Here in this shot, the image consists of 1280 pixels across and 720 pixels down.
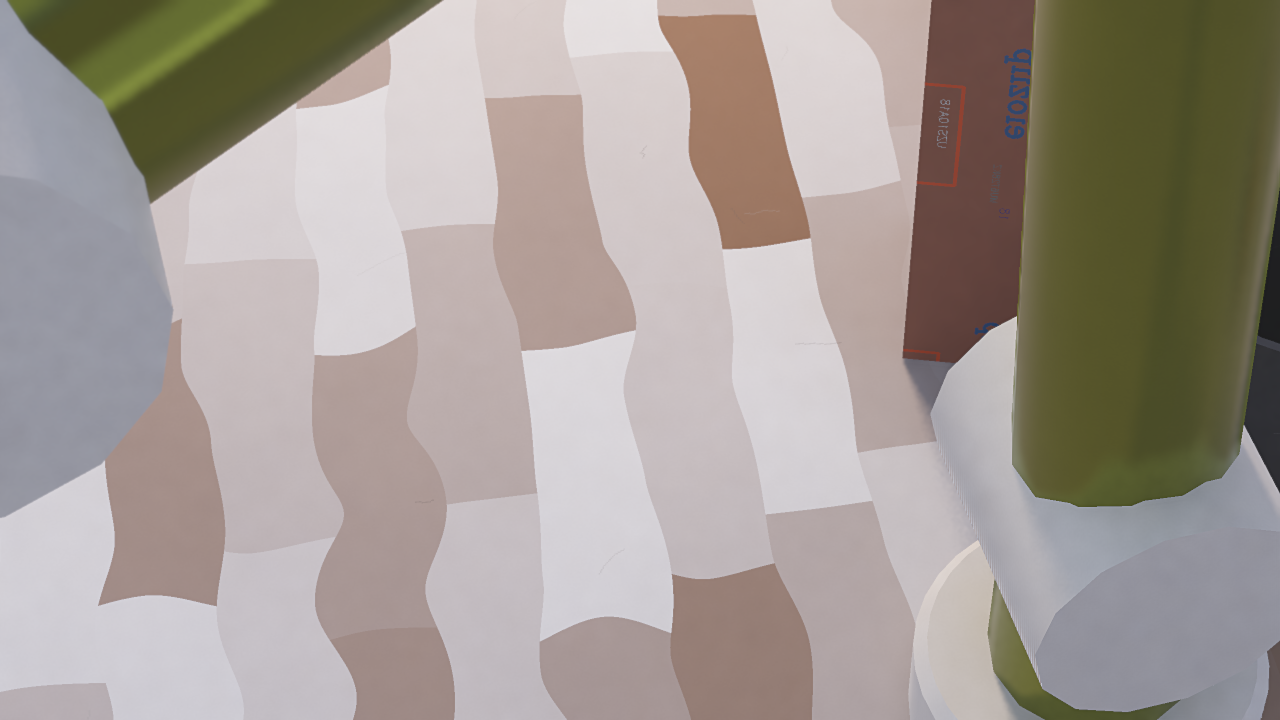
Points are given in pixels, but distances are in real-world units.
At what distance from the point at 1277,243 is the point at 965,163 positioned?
0.376 ft

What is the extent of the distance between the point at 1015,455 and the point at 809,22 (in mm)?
351

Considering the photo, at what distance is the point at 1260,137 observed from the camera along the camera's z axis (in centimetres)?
69.6

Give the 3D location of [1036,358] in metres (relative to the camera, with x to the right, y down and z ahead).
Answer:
(0.103, 0.000, 0.772)

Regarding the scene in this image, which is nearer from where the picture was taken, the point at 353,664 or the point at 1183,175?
the point at 1183,175

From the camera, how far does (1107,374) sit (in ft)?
2.474

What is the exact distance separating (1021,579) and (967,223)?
183 mm

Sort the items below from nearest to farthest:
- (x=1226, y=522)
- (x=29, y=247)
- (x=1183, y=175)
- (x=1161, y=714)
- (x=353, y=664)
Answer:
(x=29, y=247) < (x=1183, y=175) < (x=1226, y=522) < (x=1161, y=714) < (x=353, y=664)

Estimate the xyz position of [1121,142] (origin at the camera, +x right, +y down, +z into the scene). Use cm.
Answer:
(11.2, -5.1, 69.0)

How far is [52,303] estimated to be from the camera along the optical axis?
439mm

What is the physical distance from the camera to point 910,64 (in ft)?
3.651

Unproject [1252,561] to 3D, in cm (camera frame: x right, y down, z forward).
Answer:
(16.5, 5.4, 80.1)

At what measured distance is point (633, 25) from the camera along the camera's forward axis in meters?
1.129

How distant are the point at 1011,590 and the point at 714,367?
22.1 centimetres

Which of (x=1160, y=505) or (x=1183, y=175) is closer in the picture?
(x=1183, y=175)

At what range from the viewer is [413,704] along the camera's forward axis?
3.047ft

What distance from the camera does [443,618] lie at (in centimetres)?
95.0

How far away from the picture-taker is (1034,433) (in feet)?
2.605

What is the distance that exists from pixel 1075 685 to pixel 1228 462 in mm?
77

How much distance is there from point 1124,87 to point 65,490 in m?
0.444

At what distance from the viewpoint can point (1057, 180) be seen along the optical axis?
715 millimetres

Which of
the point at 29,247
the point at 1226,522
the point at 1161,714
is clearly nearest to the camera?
the point at 29,247

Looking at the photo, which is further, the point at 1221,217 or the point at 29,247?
the point at 1221,217
